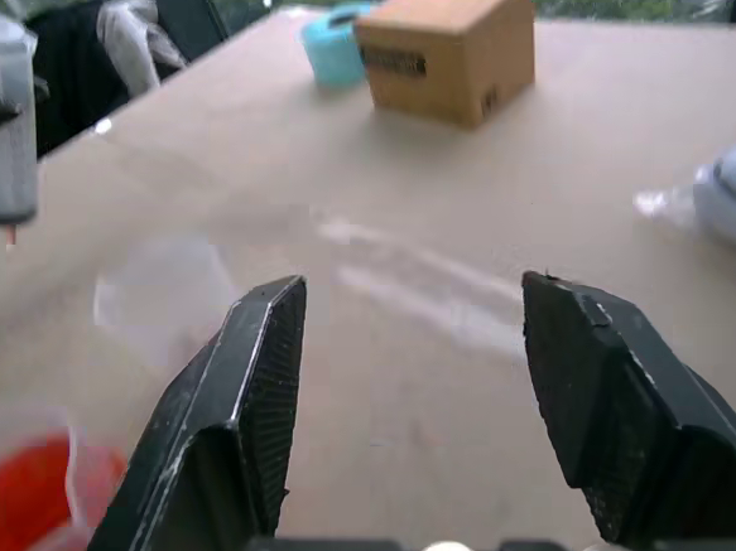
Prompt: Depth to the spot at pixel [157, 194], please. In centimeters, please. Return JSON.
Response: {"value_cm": 54}

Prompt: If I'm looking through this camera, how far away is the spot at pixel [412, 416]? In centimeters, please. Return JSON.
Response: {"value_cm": 27}

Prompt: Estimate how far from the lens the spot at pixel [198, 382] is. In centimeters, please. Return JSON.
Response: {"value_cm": 7}

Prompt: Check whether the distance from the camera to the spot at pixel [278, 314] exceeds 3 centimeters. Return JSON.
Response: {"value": true}

